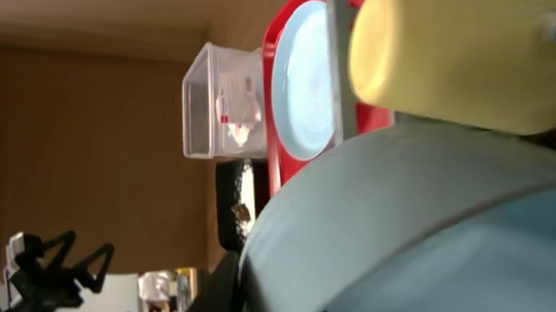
1. How far is the spot at pixel (88, 126) from me, looking through this camera, in centimeters? No need to be exact.
about 99 cm
2. What's the camera depth reading for the spot at pixel (511, 68), in centimeters? No need to be exact.
about 14 cm
3. Please tell me the depth of the spot at pixel (522, 103) as seen from the camera. [centimeters] No need to be exact.
about 15 cm
4. Of the spot at pixel (163, 269) and the spot at pixel (321, 246), which is a longer way from the camera?
the spot at pixel (163, 269)
5. How much distance separates the camera from the spot at pixel (114, 164), in centimeters? No need to be exact.
about 101 cm
6. From where this photo was taken, how far away is the spot at pixel (368, 236), in centimeters? No need to be exact.
about 7 cm
7. Distance from the spot at pixel (511, 68) to the spot at pixel (163, 269), in centimeters? No need to be exact.
about 109 cm
8. What's the spatial distance between the spot at pixel (114, 164) and the spot at pixel (321, 246), in centimeters? No need to be exact.
about 107 cm
